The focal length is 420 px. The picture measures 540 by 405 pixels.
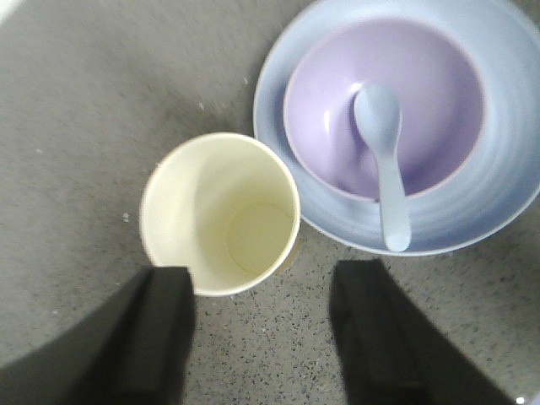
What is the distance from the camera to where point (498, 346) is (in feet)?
0.966

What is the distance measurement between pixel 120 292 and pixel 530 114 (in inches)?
12.83

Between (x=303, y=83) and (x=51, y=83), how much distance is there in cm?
27.6

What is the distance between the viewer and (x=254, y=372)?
32.3 cm

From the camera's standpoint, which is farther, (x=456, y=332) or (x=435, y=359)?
(x=456, y=332)

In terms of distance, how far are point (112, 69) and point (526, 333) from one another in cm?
42.0

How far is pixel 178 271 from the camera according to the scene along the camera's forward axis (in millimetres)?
104

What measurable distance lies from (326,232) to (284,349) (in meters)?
0.098

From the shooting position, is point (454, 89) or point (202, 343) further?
point (202, 343)

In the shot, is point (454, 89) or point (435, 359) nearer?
point (435, 359)

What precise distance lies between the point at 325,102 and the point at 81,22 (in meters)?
0.285

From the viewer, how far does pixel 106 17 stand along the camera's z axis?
1.447 ft

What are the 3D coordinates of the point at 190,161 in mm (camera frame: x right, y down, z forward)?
(-40, -15, 249)

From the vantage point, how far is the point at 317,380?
0.313 meters

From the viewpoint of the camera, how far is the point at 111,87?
16.45 inches

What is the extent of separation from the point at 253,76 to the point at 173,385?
332 mm

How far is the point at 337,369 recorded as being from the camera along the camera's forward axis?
312 millimetres

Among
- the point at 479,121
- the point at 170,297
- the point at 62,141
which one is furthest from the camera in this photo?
the point at 62,141

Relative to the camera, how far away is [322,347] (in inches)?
12.48

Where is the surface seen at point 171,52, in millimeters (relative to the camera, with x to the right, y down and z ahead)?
(-85, -131, 411)

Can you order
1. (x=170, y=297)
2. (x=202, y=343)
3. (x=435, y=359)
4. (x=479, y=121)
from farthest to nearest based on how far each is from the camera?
(x=202, y=343) → (x=479, y=121) → (x=170, y=297) → (x=435, y=359)

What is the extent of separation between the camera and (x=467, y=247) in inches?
12.37

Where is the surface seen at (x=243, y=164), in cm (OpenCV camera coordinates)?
(-0.9, -1.3, 25.9)
